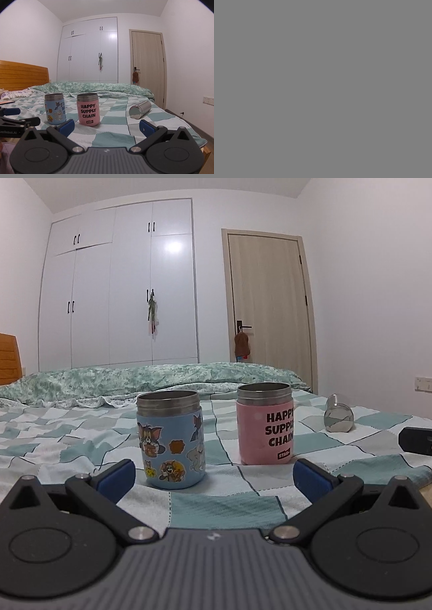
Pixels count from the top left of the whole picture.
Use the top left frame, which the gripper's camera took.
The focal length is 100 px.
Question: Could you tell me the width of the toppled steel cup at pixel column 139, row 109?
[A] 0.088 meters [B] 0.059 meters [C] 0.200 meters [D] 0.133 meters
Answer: [B] 0.059 meters

